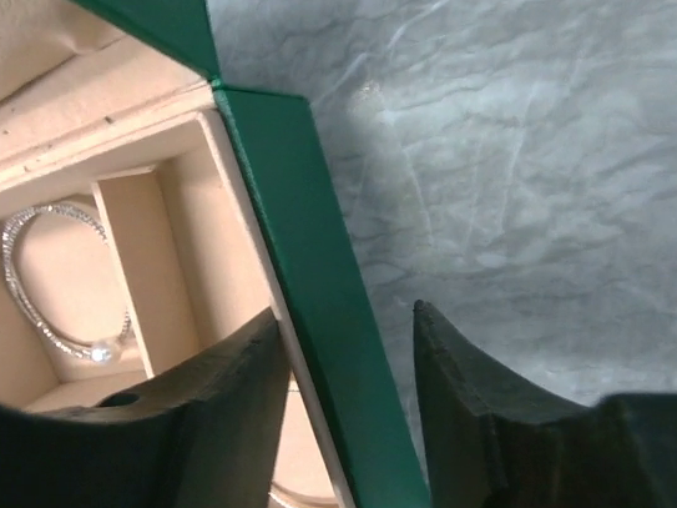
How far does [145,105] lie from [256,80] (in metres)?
0.063

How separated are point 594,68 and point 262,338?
0.413ft

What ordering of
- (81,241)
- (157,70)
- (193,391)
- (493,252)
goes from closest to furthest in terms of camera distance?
(193,391) → (157,70) → (493,252) → (81,241)

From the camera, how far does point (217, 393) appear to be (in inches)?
3.16

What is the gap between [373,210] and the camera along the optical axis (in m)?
0.175

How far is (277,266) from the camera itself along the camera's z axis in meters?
0.126

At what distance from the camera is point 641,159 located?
0.146 m

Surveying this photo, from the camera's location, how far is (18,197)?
0.167 metres

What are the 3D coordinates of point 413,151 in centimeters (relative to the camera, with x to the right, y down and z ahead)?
(2.6, -3.5, 16.6)

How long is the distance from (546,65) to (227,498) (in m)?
0.145

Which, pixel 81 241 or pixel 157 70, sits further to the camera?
pixel 81 241

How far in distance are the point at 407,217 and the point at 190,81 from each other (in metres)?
0.086

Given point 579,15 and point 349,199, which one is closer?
point 579,15

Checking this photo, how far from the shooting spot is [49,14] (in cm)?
10.4

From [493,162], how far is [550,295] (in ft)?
0.163

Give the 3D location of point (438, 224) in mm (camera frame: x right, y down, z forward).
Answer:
(35, -10, 170)

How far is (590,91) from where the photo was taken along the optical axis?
14.6cm

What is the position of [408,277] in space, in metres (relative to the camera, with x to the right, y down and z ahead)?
(0.025, 0.009, 0.177)

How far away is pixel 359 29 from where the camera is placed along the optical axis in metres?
0.161

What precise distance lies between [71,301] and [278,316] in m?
0.136

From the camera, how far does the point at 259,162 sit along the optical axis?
4.94 inches

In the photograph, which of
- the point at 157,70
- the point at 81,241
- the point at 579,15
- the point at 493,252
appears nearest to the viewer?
the point at 157,70

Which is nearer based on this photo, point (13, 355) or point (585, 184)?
point (585, 184)
